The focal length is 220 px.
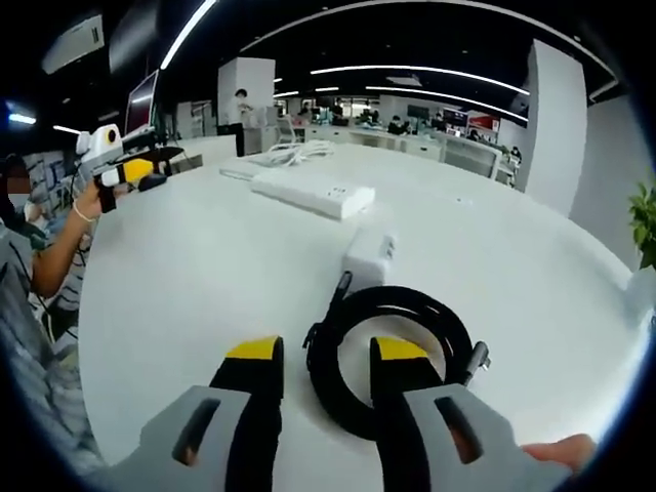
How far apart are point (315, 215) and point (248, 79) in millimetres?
4942

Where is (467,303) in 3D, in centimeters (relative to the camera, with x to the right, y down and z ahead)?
(13.6, 5.6, 17.0)

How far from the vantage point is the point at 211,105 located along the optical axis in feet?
13.34

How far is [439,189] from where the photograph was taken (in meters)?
0.46

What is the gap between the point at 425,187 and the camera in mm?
457

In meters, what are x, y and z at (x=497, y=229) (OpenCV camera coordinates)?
(0.319, -0.031, 0.309)

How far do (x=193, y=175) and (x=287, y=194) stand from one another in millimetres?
407

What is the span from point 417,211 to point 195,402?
363 millimetres

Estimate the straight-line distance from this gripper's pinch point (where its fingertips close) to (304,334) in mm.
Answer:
30

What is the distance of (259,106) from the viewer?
382.3cm

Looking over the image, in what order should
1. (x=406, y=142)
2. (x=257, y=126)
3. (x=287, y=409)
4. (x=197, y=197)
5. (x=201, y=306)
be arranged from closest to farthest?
(x=287, y=409), (x=201, y=306), (x=197, y=197), (x=406, y=142), (x=257, y=126)

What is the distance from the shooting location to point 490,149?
3.263ft

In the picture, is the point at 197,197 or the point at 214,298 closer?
the point at 214,298

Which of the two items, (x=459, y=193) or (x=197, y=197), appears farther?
(x=459, y=193)

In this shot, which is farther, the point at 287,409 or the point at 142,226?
the point at 142,226

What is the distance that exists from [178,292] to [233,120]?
481.8 centimetres

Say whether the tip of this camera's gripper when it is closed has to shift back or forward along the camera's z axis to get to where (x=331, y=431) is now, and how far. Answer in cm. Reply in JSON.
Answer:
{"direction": "back", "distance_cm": 4.5}

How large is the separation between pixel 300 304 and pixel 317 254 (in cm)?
7.7

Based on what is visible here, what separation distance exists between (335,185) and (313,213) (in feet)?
0.18

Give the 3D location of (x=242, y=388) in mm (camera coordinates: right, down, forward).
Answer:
(-31, 53, 62)

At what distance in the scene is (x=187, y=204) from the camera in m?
0.35

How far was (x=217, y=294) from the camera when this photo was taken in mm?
165

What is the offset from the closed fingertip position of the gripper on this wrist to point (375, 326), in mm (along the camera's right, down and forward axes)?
(25, 4, 21)

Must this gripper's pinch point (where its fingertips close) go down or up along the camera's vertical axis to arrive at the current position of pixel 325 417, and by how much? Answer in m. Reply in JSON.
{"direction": "down", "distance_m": 0.038}

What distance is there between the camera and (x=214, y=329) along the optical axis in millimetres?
134

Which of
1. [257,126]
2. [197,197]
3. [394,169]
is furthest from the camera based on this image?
[257,126]

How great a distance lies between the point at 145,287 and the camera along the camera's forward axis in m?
0.15
